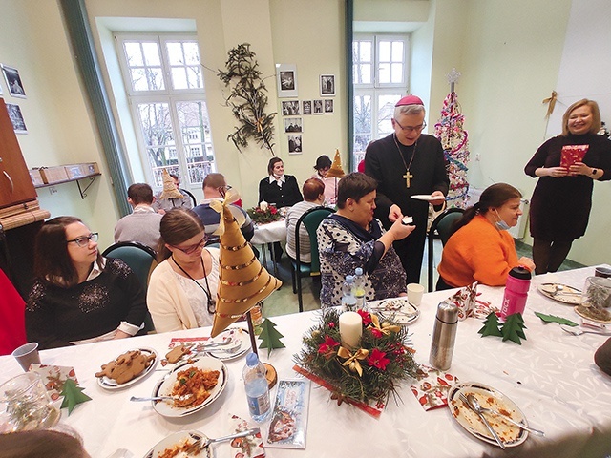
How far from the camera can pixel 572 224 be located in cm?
225

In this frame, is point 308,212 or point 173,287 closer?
point 173,287

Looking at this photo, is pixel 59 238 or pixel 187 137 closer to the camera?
pixel 59 238

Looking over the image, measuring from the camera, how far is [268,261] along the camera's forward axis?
385 cm

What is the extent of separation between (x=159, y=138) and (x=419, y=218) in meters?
4.48

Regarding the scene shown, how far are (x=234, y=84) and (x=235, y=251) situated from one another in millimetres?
4084

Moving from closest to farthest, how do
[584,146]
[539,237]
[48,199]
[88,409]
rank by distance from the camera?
[88,409] → [584,146] → [539,237] → [48,199]

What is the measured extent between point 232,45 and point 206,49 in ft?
1.37

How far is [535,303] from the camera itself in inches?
49.0

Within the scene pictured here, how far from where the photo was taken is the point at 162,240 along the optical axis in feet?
4.33

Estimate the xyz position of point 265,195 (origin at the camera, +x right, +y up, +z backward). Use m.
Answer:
(-0.53, 0.45, -3.66)

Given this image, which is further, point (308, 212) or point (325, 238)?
point (308, 212)

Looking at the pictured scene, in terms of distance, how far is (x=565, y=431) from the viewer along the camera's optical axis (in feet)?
2.37

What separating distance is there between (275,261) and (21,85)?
3.50 metres

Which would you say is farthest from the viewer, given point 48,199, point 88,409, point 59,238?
point 48,199

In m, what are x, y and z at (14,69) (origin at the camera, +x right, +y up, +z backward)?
(-3.18, 1.75, -3.00)

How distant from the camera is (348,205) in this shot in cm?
147

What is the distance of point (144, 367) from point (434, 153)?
209 cm

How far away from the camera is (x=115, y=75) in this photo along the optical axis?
407cm

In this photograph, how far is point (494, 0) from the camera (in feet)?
12.5

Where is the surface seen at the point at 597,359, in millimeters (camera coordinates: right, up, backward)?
(953, -426, -894)

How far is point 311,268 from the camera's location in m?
2.43

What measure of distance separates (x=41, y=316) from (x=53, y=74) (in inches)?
155
